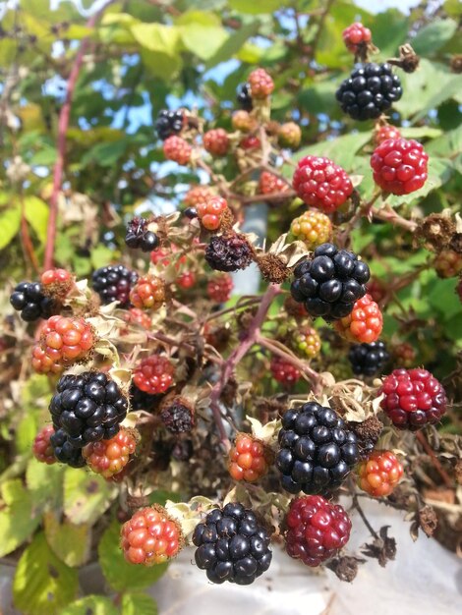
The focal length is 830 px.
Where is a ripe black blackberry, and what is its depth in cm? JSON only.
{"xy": [315, 450], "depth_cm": 20.6}
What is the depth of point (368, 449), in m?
0.218
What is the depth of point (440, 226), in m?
0.248
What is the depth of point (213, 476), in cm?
27.6
